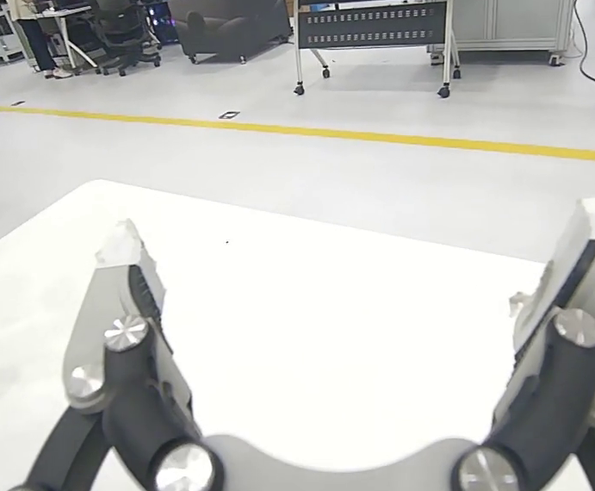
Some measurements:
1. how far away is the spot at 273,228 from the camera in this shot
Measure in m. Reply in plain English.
0.56 meters from the camera.
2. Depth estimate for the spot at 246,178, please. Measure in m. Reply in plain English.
About 2.27 meters from the camera.
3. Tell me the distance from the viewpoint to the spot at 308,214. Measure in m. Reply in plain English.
That's 1.87 meters.
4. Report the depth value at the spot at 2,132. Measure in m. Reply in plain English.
Close to 3.86 meters.
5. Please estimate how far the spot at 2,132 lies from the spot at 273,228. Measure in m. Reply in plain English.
Straight line: 4.43 meters.
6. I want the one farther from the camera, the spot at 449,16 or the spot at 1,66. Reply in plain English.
I think the spot at 1,66.
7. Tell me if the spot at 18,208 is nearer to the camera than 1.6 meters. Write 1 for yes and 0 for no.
0
